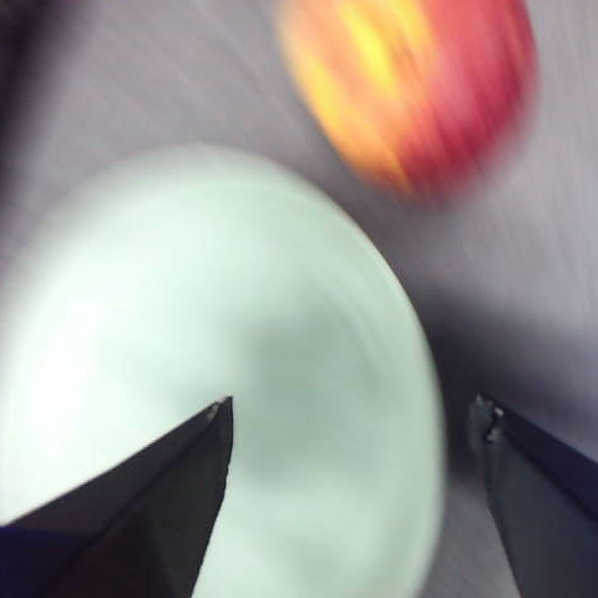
Q: Compared with panning left, does panning the camera right carry more or less chance of the green plate at x=197, y=279 blocking the middle of the view?
A: less
Q: The apple at x=415, y=86 would end up on which side, left or right, if the picture were turned through 360°?
A: right
Q: If the wrist turned the camera toward the green plate at x=197, y=279, would it be turning left or right?
A: left
